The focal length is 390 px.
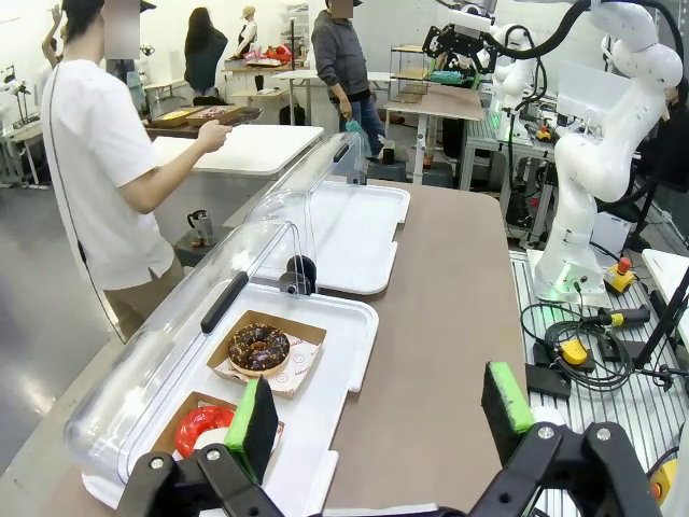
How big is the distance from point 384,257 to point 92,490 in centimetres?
66.2

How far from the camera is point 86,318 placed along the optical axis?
1.819 metres

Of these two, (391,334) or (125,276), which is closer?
(391,334)

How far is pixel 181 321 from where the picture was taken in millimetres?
408

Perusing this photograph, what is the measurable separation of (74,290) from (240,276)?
2.208m

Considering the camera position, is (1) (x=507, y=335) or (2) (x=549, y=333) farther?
(2) (x=549, y=333)

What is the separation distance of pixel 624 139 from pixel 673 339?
564 millimetres

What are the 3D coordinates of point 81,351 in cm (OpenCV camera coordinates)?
(-133.1, 44.2, 162.8)

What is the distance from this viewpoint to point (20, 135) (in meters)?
2.711

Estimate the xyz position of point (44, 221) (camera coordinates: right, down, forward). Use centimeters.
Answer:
(-262.8, -37.7, 269.5)

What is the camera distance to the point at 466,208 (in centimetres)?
102.0

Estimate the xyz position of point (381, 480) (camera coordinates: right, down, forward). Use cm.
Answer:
(4.6, 26.4, 42.5)

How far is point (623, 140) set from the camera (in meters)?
0.670

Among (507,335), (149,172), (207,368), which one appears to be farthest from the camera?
(149,172)

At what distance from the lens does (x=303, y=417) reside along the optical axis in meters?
0.492

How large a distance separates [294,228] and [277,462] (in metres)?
0.339

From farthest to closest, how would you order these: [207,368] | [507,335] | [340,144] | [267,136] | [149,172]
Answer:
[267,136] → [340,144] → [149,172] → [507,335] → [207,368]

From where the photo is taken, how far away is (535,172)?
2743mm

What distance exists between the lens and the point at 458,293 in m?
0.721

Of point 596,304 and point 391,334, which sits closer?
point 391,334

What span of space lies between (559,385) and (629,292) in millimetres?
485

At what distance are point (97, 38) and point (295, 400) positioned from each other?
820 mm

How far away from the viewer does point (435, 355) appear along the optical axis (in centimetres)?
59.5
